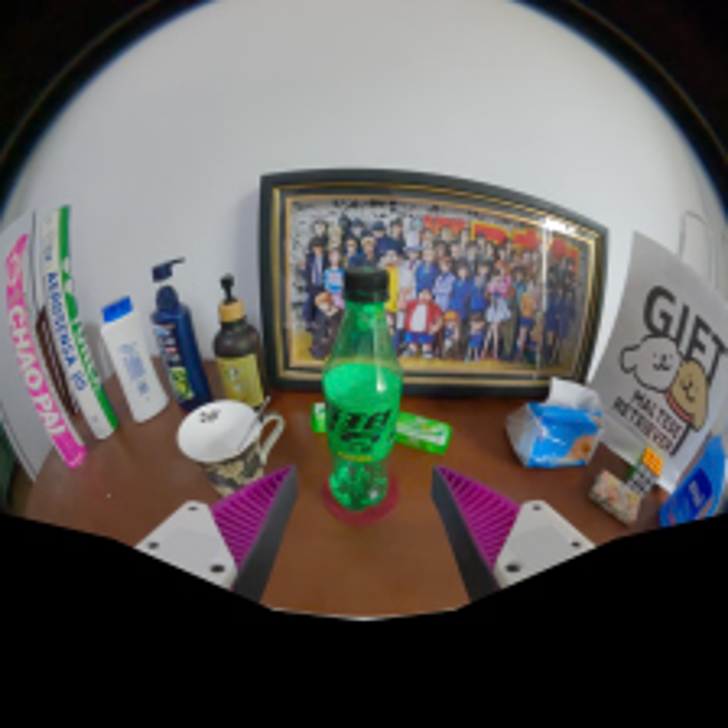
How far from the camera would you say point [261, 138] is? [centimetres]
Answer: around 34.8 cm
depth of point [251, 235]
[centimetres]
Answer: around 43.8 cm
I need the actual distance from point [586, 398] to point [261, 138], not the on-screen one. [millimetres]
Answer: around 658 mm
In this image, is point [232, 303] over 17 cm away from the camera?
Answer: yes
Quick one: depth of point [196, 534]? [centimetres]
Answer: around 7.3 cm
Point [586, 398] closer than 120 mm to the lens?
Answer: no
